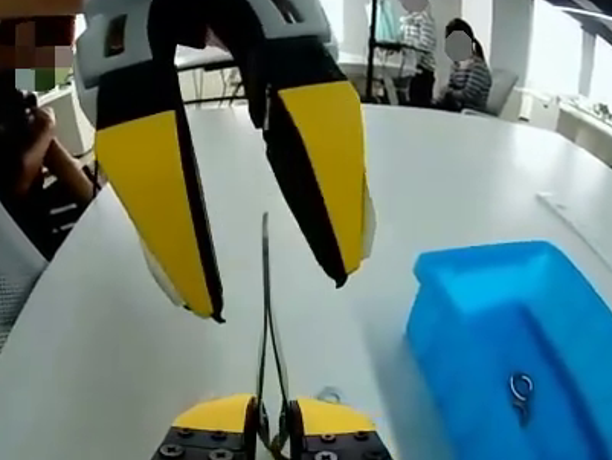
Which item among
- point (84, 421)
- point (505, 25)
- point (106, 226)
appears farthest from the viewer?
point (505, 25)

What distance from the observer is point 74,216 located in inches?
24.80

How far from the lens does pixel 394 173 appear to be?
0.377 metres

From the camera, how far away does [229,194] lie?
31.9cm

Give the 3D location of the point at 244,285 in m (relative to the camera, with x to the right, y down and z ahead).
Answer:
(-0.041, 0.037, 0.211)

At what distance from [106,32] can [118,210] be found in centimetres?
26.1

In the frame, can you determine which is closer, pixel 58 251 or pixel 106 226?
pixel 58 251

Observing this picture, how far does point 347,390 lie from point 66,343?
175 mm

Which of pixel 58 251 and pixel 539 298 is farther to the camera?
pixel 58 251

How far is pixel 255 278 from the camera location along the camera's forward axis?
0.217 m

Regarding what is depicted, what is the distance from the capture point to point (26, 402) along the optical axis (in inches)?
4.45

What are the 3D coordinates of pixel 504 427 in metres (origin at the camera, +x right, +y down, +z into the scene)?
(0.077, 0.071, 0.087)

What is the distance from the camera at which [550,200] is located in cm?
34.8

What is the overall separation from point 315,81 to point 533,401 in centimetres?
19.4

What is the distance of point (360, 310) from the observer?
0.643 ft

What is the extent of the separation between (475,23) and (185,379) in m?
4.549

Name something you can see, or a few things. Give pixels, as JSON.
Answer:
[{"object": "small washer", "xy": [324, 395]}]

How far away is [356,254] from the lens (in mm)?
76
